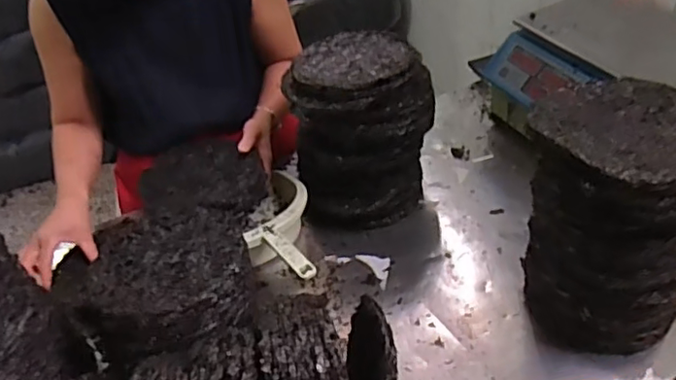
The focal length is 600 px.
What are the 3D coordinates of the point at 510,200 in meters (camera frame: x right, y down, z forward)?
(0.296, 0.018, 1.020)

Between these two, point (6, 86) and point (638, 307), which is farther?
point (6, 86)

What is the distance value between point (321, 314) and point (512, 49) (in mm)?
675

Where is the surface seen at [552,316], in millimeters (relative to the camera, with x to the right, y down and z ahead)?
(284, 167, 789)

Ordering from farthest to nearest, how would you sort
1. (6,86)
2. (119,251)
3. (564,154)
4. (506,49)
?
(6,86) → (506,49) → (119,251) → (564,154)

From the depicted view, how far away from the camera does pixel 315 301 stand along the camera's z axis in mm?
669

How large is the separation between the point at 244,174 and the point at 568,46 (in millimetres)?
584

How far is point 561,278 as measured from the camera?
0.739 meters

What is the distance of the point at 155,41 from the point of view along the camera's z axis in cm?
101.5

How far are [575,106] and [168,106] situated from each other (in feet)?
2.226

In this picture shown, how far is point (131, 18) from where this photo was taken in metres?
0.993

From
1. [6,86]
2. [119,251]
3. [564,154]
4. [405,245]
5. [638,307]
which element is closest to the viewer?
[564,154]

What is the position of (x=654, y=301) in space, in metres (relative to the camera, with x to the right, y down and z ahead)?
(0.375, 0.133, 0.702)

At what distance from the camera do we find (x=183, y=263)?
75.2 cm

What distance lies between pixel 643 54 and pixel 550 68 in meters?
0.215

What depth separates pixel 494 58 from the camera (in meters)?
1.112

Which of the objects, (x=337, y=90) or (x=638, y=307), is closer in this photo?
(x=638, y=307)

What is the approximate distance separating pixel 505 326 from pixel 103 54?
0.773 metres

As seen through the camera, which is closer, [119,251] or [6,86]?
[119,251]

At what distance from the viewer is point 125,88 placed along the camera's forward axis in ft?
3.396

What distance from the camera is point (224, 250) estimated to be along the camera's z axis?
758 millimetres

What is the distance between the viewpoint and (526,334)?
0.822 m

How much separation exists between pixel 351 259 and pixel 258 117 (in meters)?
0.311
